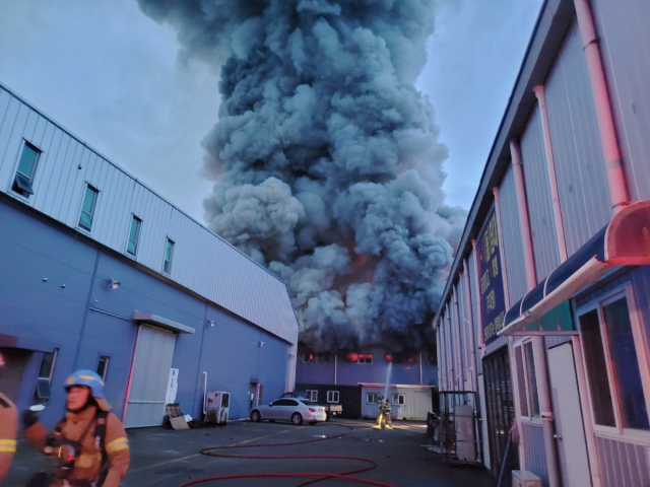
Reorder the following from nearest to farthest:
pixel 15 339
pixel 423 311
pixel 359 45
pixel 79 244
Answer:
1. pixel 15 339
2. pixel 79 244
3. pixel 423 311
4. pixel 359 45

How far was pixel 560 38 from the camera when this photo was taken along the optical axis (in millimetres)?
4902

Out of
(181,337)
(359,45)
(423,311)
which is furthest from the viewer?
(359,45)

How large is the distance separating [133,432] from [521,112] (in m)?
13.8

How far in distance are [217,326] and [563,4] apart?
19.0 meters

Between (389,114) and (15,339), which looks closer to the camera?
(15,339)

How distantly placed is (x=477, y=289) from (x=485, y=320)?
1.05 metres

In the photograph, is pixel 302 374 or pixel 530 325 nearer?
pixel 530 325

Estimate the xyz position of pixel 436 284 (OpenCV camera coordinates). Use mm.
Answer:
(8926, 3302, 35344)

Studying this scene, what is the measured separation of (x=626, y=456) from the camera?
353cm

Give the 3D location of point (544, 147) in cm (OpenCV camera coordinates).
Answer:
(268, -117, 537)

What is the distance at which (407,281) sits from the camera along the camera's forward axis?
117 ft

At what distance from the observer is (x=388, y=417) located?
2152cm

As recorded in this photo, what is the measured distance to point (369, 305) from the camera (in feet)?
119

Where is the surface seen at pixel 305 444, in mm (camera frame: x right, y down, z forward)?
(-548, 5580, 12188)

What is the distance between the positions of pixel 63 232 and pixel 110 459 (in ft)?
36.0

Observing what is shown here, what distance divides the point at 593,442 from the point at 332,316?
32.4 meters

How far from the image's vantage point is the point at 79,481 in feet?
8.58

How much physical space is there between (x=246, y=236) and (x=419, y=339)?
16.7 meters

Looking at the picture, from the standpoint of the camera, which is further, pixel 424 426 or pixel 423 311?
pixel 423 311

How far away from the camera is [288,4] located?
5031 cm

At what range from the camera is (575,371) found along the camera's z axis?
4.42 m

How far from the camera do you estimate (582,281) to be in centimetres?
301
